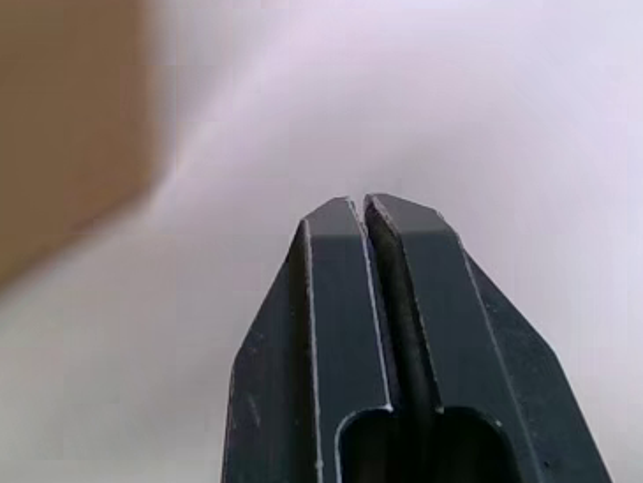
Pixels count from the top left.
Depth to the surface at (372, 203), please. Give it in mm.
It's 88 mm away.
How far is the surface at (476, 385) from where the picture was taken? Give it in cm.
Estimated at 6.2 cm.
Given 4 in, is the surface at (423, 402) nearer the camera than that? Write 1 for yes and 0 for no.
1
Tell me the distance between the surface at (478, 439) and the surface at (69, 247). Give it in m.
Approximately 0.081 m.
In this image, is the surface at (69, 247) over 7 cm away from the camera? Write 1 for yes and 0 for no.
1
